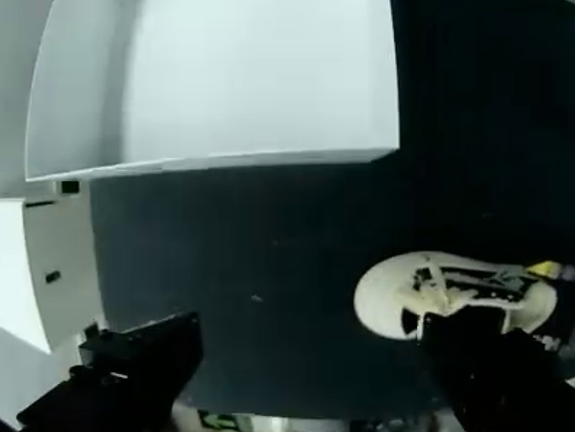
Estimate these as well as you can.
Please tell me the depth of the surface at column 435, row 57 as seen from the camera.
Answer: 308 millimetres
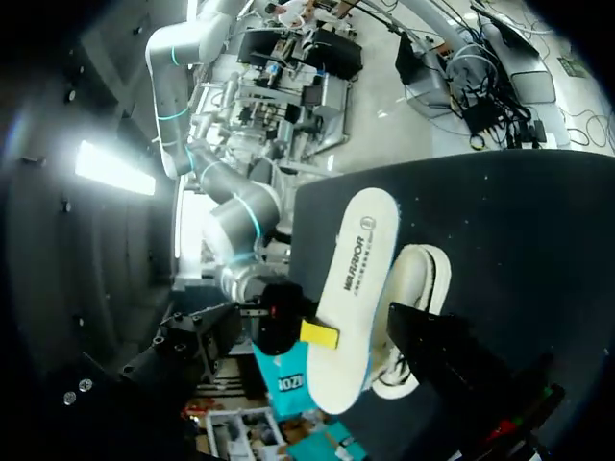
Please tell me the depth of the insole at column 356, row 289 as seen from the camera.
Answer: 179 millimetres
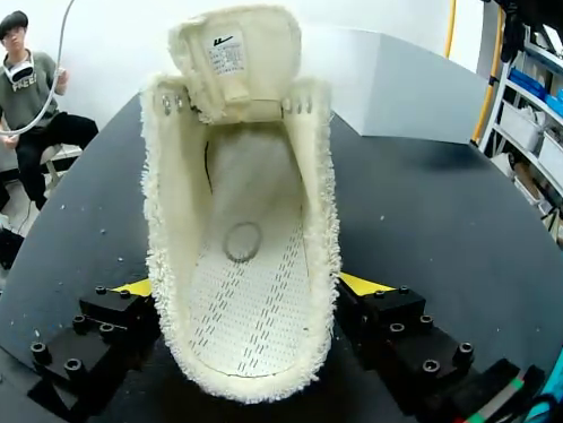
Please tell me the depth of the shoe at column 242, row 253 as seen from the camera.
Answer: 131 millimetres
